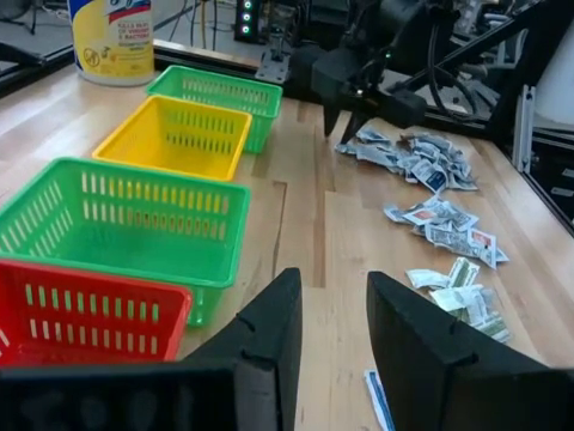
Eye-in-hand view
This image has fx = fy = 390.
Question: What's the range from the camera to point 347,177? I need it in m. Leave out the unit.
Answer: 0.479

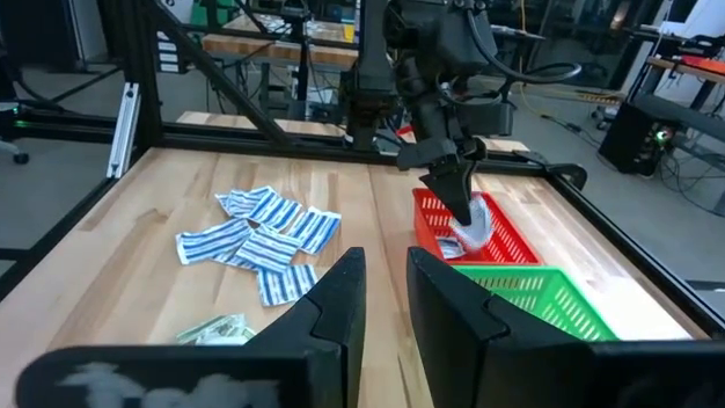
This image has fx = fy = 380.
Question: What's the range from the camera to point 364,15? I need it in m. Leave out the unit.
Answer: 0.581

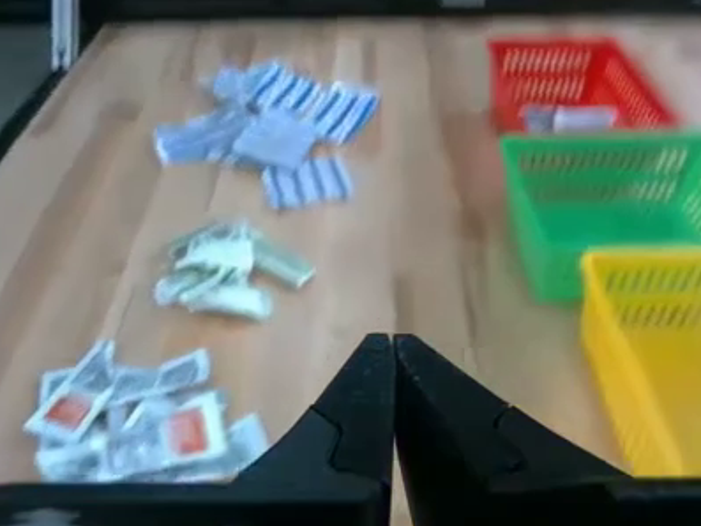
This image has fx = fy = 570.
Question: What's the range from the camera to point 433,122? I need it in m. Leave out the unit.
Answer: 0.507

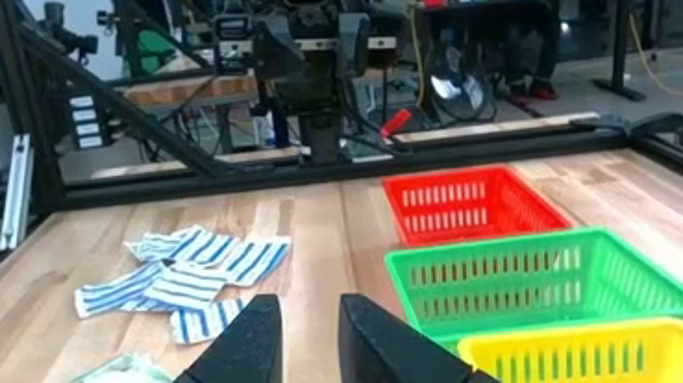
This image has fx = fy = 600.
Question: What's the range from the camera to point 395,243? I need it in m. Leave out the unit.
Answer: 0.570

